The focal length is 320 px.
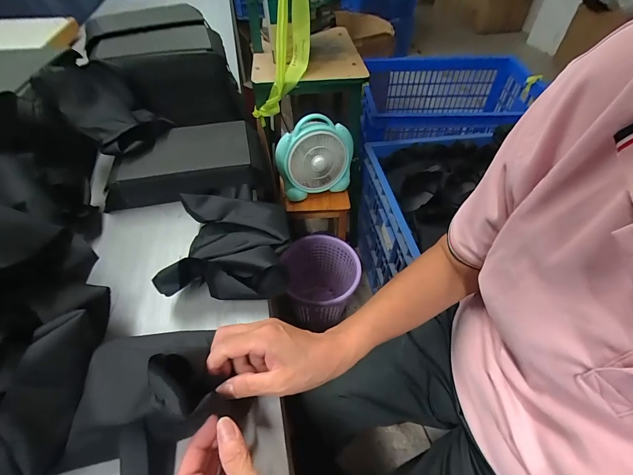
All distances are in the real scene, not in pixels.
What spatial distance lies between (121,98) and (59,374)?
0.49 meters

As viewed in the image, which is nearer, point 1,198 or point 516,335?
point 516,335

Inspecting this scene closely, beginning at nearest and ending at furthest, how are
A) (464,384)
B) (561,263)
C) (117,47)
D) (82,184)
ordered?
(561,263) < (464,384) < (82,184) < (117,47)

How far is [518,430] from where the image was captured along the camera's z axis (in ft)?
1.01

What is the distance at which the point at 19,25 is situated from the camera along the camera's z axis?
39.74 inches

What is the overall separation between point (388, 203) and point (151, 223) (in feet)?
2.15

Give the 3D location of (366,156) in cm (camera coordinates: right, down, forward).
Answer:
(17.8, -28.8, 113.5)

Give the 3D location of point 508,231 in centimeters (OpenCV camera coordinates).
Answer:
(16.0, -0.5, 26.8)

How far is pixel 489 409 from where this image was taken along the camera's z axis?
1.176 feet

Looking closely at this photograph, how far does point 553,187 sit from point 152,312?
456 millimetres

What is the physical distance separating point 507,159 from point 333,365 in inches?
9.63

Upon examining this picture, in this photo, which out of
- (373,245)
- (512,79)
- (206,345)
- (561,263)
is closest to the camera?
(561,263)

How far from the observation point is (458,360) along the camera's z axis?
1.397 ft

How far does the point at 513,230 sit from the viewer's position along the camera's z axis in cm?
26.3

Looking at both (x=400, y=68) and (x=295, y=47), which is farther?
(x=400, y=68)

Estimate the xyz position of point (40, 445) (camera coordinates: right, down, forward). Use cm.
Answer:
(-23.6, 17.8, 26.9)

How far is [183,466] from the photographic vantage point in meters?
0.25

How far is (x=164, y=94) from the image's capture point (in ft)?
2.12

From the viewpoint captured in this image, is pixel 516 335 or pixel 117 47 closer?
pixel 516 335

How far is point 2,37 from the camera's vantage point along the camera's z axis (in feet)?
3.32

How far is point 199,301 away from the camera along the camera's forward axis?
1.427ft

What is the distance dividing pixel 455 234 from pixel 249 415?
302 millimetres

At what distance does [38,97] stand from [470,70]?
1.82 meters
